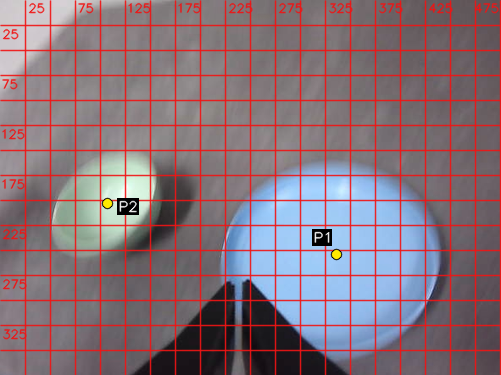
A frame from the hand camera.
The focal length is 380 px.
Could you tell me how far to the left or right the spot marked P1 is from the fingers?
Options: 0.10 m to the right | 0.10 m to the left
0.10 m to the right

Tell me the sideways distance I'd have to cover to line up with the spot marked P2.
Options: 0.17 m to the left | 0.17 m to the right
0.17 m to the left

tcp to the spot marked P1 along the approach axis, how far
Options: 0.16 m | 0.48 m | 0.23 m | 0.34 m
0.23 m

